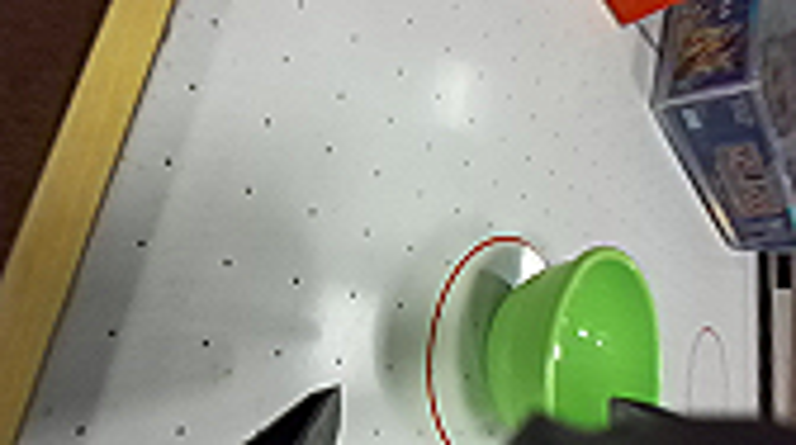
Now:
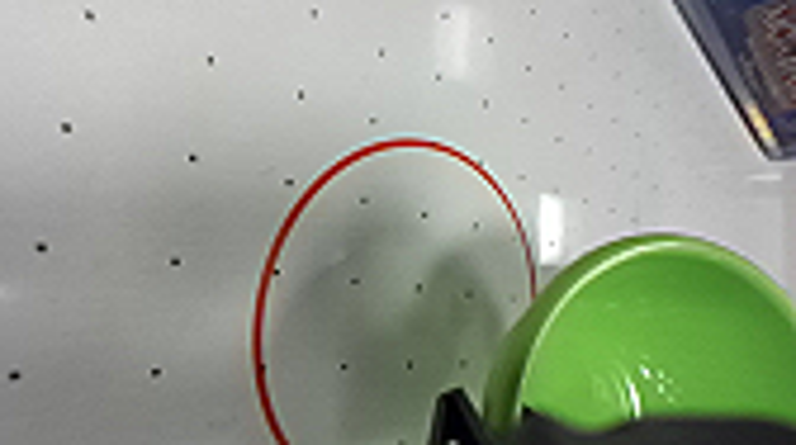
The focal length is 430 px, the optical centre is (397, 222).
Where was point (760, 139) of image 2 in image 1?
[726, 235]
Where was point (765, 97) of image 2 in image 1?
[730, 205]
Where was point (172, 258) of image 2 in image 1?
[397, 303]
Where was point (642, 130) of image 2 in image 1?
[638, 227]
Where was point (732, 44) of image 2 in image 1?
[706, 167]
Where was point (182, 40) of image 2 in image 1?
[410, 183]
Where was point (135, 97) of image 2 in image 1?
[390, 215]
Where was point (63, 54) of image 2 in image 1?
[367, 194]
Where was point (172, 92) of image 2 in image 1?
[404, 212]
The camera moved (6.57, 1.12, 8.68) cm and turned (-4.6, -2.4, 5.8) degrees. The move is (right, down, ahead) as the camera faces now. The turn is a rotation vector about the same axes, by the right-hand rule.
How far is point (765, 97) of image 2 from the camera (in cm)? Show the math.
In image 1: (730, 205)
Lens distortion: small
Without the rotation = (730, 205) rotated by (4.6, 2.4, -5.8) degrees = (758, 133)
Shift in y = 133 - 97 = 36 px
Pixels from centre = 133 - 222 = -89 px
Depth = (focal length * move down - pixels from centre * move ahead) / shift = (430 * 1.12 - (-89) * 8.68) / 36 = (481.6 - (-772.52)) / 36 = 1254.12 / 36 = 34.8 cm
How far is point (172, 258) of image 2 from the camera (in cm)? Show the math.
In image 1: (397, 303)
Lens distortion: small
Without the rotation = (397, 303) rotated by (4.6, 2.4, -5.8) degrees = (421, 267)
Shift in x = 421 - 172 = 249 px
Pixels from centre = 421 - 397 = 24 px
Depth = (focal length * move right - pixels from centre * move ahead) / shift = (430 * 6.57 - 24 * 8.68) / 249 = (2825.1 - 208.32) / 249 = 2616.78 / 249 = 10.5 cm
